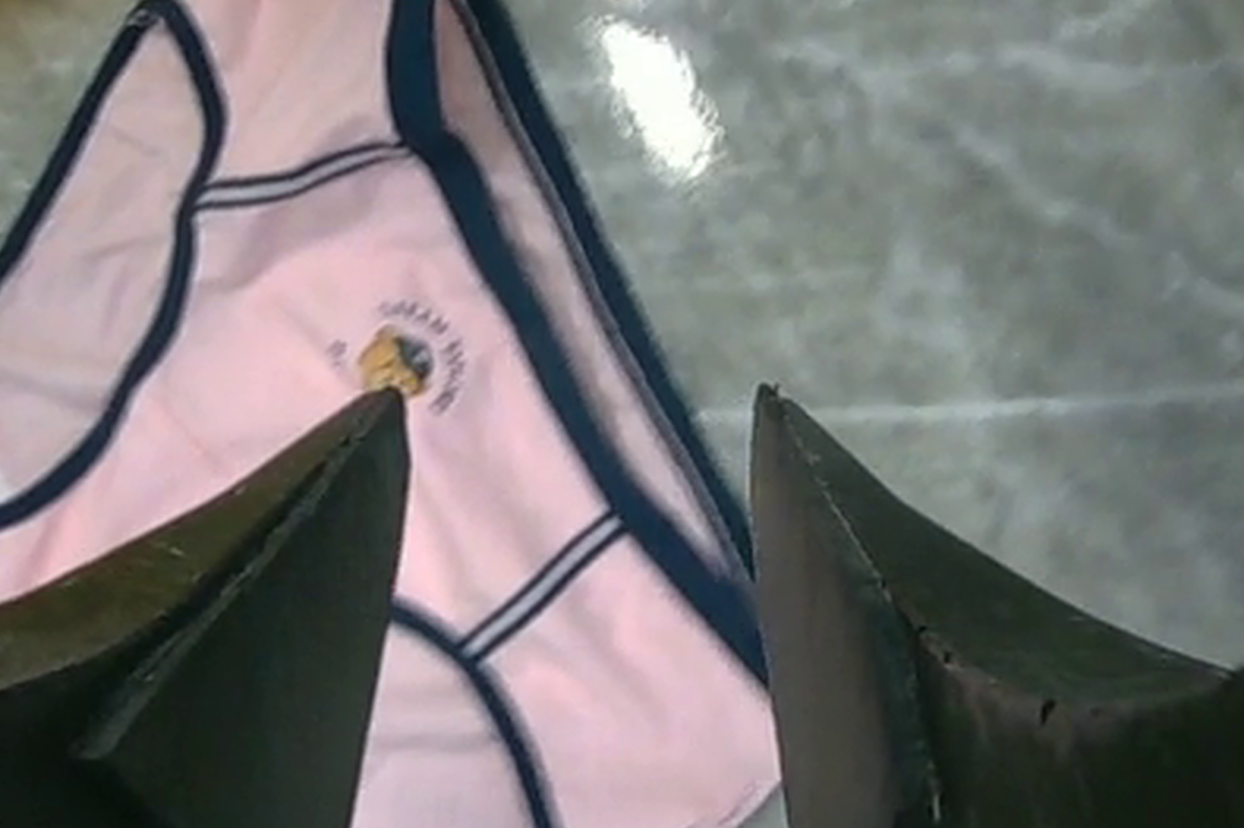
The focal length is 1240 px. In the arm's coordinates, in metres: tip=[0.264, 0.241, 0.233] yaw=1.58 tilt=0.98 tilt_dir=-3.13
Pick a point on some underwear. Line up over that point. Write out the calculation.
Underwear: at (310, 199)
Spot straight below the gripper: (613, 408)
Offset right in the image ≈ -0.092 m
Offset up in the image ≈ 0.063 m
Image right, in the arm's axes = (cos(yaw), sin(yaw)) = (cos(1.58), sin(1.58)) = (-0.009, 1.000)
Image up, in the arm's axes = (-sin(yaw), cos(yaw)) = (-1.000, -0.009)
Move = offset right × image right + offset up × image up = -0.092 × (-0.009, 1.000) + 0.063 × (-1.000, -0.009) = (-0.062, -0.093) m
Target = tip + move = (0.264, 0.241) + (-0.062, -0.093) = (0.202, 0.148) m
Distance to move = √((-0.062)² + (-0.093)²) = 0.112 m
Lined up before moving (within 0.02 m)? 0.112 ≥ 0.02, so no
